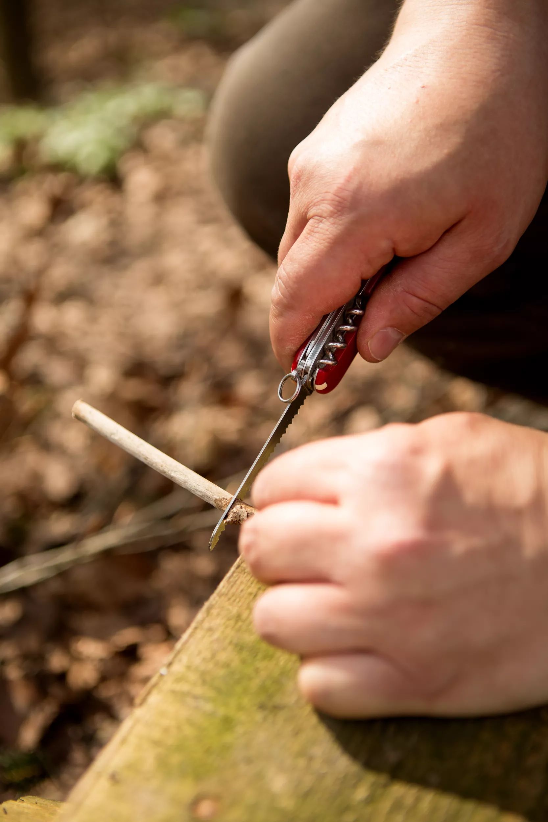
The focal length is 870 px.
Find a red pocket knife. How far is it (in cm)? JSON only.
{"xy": [310, 376], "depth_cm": 33.1}
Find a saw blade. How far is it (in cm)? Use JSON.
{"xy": [260, 461], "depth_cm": 32.8}
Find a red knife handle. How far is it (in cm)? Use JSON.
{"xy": [339, 354], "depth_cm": 33.3}
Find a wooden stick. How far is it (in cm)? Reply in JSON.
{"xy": [159, 460], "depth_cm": 30.5}
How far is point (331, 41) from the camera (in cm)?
43.4
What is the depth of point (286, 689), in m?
0.248
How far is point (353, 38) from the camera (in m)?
0.425
